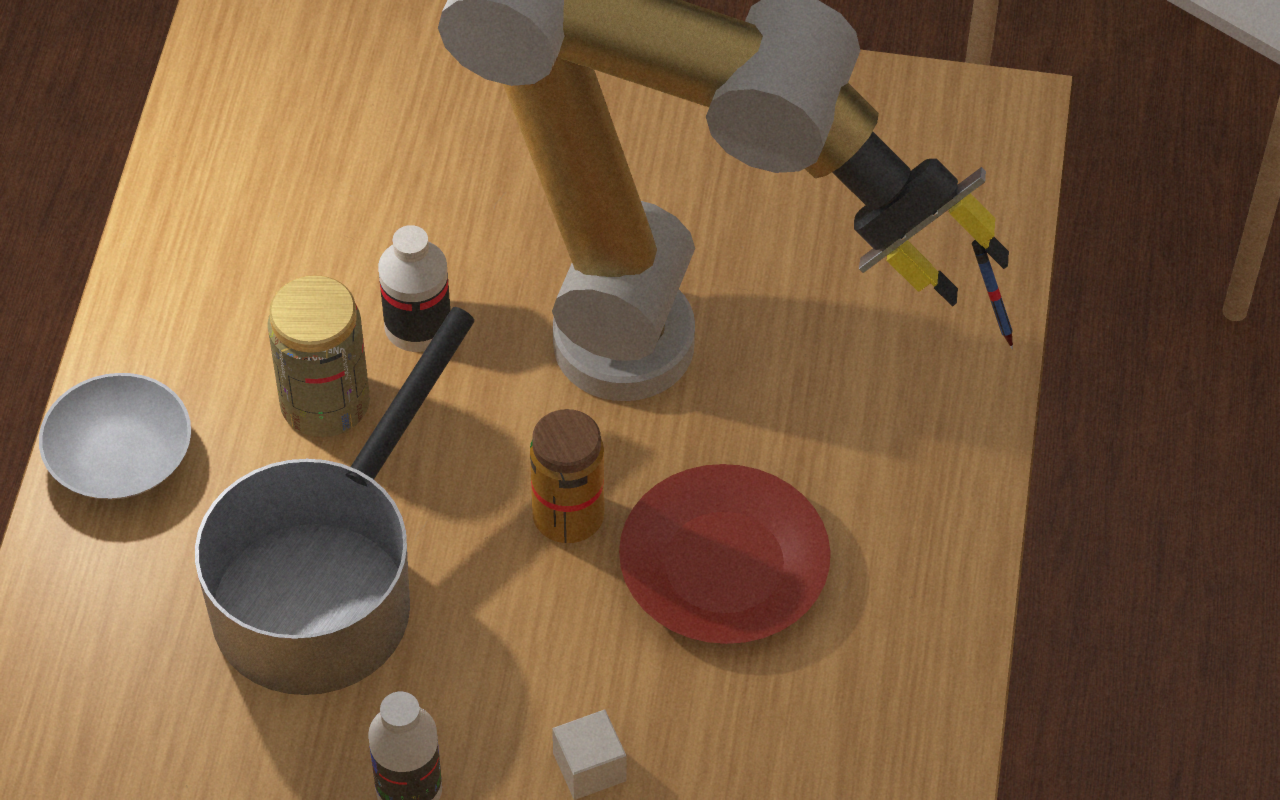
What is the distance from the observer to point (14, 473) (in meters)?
3.441

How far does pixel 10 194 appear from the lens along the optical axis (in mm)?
3664

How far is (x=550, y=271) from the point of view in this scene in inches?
109.60

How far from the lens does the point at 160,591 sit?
259.2 cm

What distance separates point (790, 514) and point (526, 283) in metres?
0.339

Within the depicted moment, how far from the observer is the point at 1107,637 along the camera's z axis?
3330 mm

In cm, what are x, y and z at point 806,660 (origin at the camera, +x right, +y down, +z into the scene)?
(13.6, 21.3, 255.8)

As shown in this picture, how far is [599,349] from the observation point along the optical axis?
2.662 metres

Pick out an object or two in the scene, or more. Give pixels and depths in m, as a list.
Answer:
- cube (589, 754): 2.456 m

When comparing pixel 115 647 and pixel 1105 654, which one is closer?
pixel 115 647

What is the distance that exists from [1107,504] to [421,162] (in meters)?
0.973

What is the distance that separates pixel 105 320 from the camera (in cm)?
275.0

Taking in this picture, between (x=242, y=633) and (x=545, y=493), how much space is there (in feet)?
0.903

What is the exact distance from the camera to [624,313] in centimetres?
260.8

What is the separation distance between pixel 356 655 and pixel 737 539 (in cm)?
34.1

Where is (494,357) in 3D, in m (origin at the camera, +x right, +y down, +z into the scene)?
(-0.127, -0.037, 2.730)

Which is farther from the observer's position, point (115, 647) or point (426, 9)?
point (426, 9)

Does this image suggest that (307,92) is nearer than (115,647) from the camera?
No
